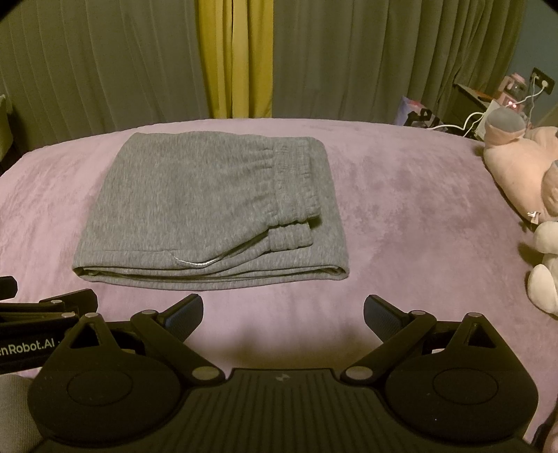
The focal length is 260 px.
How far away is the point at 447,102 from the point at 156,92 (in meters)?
1.655

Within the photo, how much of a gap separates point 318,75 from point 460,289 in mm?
1167

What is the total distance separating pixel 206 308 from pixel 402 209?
13.23 inches

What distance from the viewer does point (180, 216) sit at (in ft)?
1.020

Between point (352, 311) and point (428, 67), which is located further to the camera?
point (428, 67)

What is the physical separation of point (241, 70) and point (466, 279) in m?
1.164

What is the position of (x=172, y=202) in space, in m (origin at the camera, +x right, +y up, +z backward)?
(-0.147, 0.043, -0.319)

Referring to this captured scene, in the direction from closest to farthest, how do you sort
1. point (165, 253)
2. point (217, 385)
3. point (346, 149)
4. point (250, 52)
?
point (217, 385), point (165, 253), point (346, 149), point (250, 52)

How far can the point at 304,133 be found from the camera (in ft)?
1.693

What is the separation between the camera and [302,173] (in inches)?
12.98

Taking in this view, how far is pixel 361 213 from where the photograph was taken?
0.384 metres

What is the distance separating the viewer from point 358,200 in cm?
40.0

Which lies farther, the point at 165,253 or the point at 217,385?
the point at 165,253

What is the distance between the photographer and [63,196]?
36.6 cm

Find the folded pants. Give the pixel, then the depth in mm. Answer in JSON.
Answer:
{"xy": [209, 206], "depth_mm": 322}

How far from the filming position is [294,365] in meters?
0.253

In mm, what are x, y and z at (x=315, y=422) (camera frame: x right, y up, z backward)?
(6, -38, -42)

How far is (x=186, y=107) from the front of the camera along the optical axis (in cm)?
110.3
